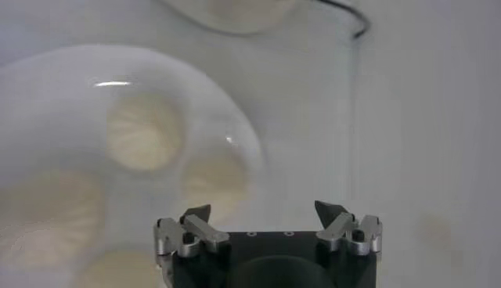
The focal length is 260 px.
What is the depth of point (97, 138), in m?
0.258
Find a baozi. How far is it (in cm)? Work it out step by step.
Position in the image: (142, 135)
Edges: (145, 92), (145, 171)
Apparent size = 171 - 92 = 79 px
True size ~ 8.5 cm
Distance = focal length * true size / apparent size = 260 * 8.5 / 79 = 28.0 cm
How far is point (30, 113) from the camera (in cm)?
22.7
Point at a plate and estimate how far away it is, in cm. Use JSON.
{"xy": [47, 79], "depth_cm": 22.8}
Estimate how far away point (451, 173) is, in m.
0.342
